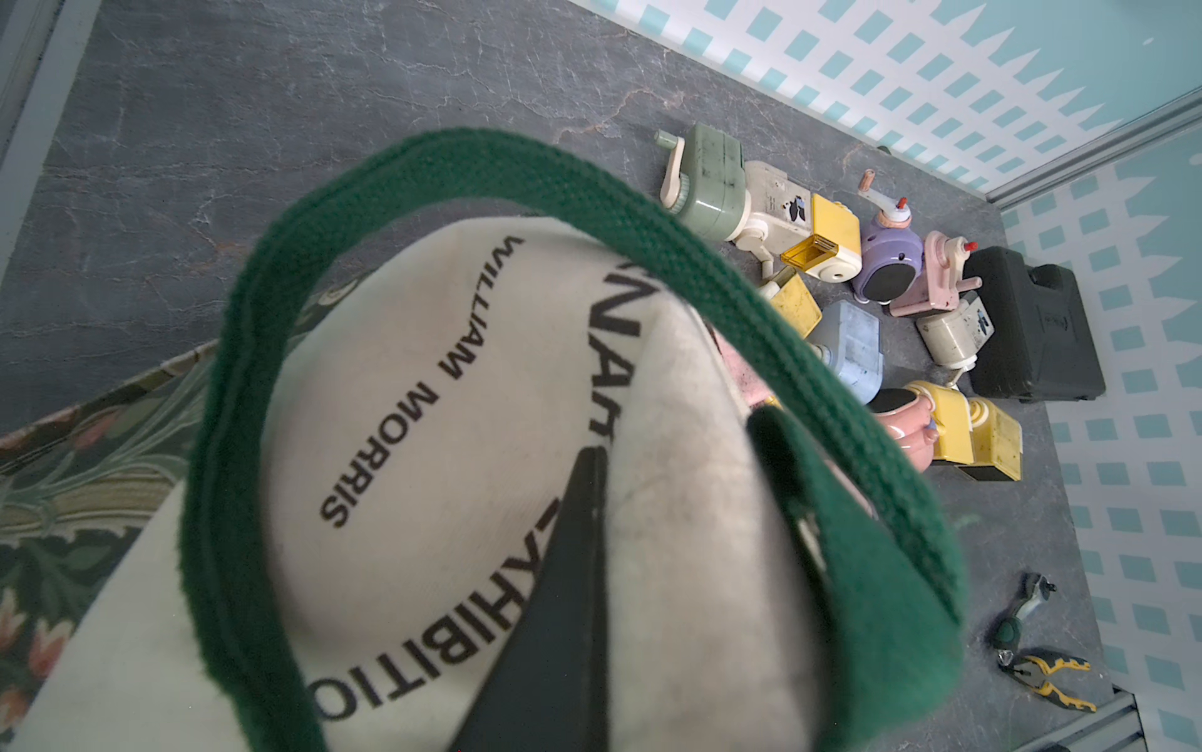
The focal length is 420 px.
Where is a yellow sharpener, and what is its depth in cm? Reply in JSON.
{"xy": [995, 429], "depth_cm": 51.8}
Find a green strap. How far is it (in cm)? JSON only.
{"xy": [219, 583], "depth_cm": 10.1}
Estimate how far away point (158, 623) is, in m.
0.10
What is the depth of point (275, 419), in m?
0.12
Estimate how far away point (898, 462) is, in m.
0.07
